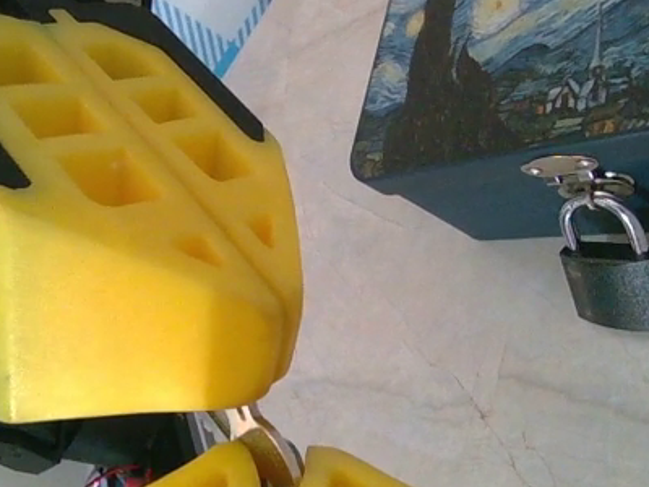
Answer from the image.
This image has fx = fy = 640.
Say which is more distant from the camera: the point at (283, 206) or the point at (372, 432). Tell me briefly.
The point at (372, 432) lies farther out.

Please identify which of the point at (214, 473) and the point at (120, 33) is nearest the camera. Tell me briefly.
Going with the point at (214, 473).

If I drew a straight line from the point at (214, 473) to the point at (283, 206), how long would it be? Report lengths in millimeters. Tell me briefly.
Somewhere around 38 mm.

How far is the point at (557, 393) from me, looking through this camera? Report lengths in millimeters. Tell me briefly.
Maybe 240 mm.

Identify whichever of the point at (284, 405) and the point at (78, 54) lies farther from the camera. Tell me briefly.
The point at (284, 405).

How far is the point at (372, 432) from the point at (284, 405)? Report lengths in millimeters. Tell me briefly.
It's about 70 mm.

